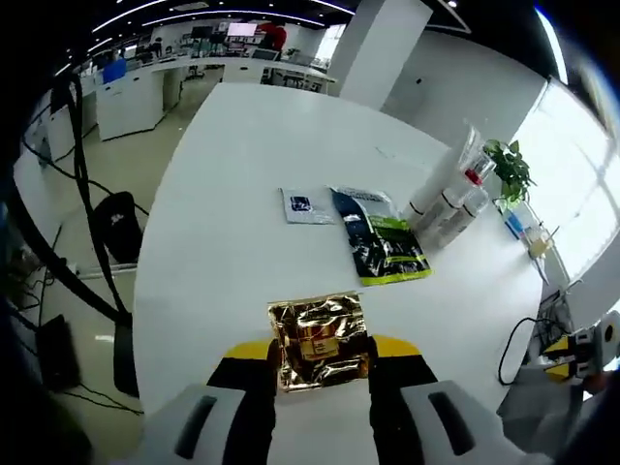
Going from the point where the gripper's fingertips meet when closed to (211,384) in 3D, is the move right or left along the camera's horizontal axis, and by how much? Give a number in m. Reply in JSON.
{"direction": "left", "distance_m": 0.038}

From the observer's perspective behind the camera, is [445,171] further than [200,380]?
Yes

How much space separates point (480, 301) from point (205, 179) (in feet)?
1.50

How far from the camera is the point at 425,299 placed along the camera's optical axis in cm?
22.2

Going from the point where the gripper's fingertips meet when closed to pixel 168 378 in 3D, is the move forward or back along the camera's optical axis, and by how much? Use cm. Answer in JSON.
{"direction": "back", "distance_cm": 2.8}

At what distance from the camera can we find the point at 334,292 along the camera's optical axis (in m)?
0.19

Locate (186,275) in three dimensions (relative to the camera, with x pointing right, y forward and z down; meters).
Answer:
(-0.116, 0.151, 0.026)

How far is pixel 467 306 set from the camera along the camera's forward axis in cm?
24.0

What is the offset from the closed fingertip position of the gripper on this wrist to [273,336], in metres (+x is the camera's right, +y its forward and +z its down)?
(-0.034, 0.025, 0.022)

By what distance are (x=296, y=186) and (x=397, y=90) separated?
344.0cm

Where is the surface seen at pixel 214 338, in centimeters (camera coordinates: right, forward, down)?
(-8.1, 13.1, 7.2)

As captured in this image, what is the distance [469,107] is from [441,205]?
2808 mm

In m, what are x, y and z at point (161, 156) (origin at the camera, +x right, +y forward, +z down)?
(-1.319, 1.208, -0.743)

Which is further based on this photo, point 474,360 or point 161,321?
point 474,360

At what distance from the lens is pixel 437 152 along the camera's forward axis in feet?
2.59

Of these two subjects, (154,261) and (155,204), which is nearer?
(154,261)

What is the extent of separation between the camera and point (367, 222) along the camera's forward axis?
0.26 metres

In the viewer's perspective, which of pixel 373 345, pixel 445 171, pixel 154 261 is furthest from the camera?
pixel 445 171

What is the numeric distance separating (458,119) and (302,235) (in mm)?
2911

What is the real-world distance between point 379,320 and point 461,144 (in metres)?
0.22

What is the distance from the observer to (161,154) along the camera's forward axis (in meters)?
1.22

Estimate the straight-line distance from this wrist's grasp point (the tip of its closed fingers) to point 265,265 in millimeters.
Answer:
82

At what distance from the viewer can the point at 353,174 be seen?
0.33m

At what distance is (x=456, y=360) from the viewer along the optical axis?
18.0 cm

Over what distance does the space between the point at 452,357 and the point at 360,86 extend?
109.22 inches

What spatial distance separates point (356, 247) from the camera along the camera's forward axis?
0.23 metres

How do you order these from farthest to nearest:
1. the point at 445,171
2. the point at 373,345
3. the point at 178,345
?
the point at 445,171
the point at 178,345
the point at 373,345
